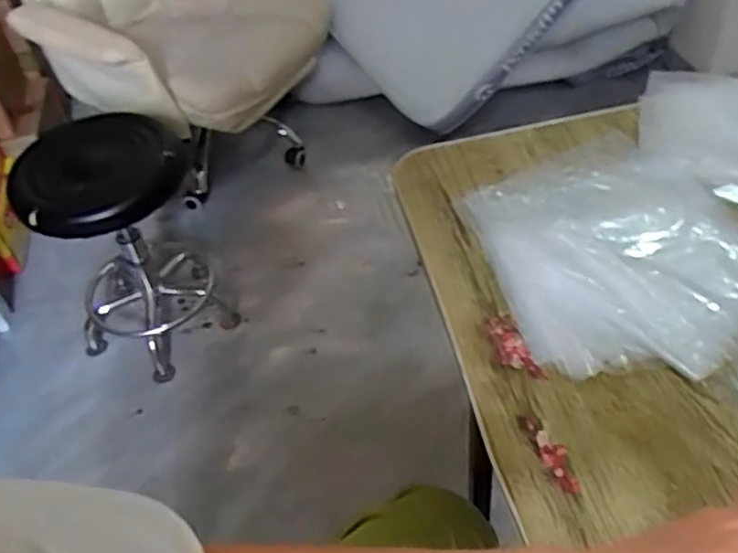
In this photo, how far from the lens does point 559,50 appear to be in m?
1.90

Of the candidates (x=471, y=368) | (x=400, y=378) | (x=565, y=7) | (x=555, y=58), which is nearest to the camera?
(x=471, y=368)

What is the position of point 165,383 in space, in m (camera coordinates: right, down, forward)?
(-0.462, 0.244, 1.612)

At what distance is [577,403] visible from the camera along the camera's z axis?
55.2 centimetres

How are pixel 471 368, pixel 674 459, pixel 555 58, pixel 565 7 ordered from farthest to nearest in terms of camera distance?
pixel 555 58 > pixel 565 7 > pixel 471 368 > pixel 674 459

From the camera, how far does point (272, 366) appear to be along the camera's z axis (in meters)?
1.61

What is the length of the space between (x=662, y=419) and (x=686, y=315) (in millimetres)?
99

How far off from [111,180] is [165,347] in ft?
1.51

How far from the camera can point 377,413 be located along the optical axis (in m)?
1.42

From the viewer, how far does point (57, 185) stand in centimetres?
138.3

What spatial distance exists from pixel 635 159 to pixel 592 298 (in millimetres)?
204

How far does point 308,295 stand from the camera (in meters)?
1.75

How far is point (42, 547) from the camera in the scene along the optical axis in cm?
27.2

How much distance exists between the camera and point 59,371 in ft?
5.63

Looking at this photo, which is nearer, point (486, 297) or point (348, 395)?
point (486, 297)

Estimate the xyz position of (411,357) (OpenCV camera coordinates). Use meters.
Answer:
(0.090, 0.174, 1.514)

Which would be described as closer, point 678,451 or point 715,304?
point 678,451

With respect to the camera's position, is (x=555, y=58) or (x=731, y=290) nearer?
(x=731, y=290)

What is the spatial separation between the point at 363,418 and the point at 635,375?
0.91 meters

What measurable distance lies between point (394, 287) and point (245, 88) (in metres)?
0.60

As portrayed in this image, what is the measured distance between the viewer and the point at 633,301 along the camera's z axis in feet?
1.98

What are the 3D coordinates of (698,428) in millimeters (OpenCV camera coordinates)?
(246, 113, 531)

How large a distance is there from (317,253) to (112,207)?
63.9 cm
